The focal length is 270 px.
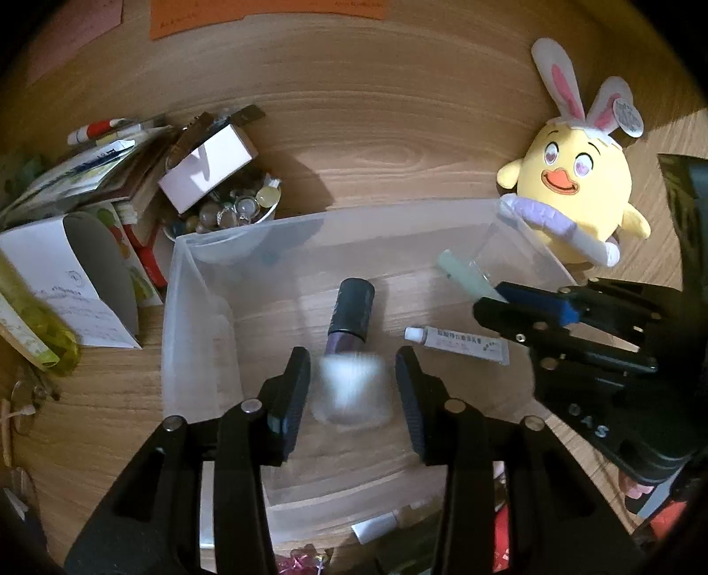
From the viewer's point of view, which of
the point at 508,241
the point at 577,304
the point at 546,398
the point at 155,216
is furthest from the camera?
the point at 508,241

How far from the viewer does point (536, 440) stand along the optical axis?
5.5 cm

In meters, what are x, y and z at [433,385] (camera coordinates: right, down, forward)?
(0.028, 0.035, 0.088)

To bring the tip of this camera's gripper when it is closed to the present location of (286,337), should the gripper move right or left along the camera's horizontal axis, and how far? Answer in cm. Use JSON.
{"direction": "left", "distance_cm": 4.9}

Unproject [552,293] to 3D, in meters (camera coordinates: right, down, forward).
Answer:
(0.114, 0.004, 0.126)

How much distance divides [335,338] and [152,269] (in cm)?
15.7

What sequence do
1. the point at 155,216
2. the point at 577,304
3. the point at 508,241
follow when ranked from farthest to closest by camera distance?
the point at 508,241 → the point at 155,216 → the point at 577,304

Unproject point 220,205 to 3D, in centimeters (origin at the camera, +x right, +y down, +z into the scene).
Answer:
(-10.2, -6.2, 18.5)

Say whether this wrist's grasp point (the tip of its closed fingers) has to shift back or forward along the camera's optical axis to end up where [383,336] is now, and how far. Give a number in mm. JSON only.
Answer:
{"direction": "forward", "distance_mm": 68}

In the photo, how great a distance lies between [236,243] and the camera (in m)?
0.15

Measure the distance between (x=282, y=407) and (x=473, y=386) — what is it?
0.15 meters

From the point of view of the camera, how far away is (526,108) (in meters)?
0.24

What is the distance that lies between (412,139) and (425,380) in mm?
258

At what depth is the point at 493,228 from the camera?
0.22 meters

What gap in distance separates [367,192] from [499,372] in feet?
0.76

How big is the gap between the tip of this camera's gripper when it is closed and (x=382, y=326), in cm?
7.7

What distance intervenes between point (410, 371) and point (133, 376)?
0.677 ft

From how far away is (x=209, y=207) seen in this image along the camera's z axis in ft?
0.58

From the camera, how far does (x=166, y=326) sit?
0.10 meters

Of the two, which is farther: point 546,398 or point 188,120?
point 188,120

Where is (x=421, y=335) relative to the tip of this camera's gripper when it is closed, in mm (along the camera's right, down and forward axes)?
(48, 0, 53)

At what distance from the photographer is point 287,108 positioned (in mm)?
205

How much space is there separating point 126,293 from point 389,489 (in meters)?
0.23

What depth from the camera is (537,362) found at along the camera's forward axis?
90 mm

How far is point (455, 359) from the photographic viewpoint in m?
0.19

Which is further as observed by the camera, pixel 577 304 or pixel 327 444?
pixel 327 444

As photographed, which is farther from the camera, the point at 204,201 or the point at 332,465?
the point at 204,201
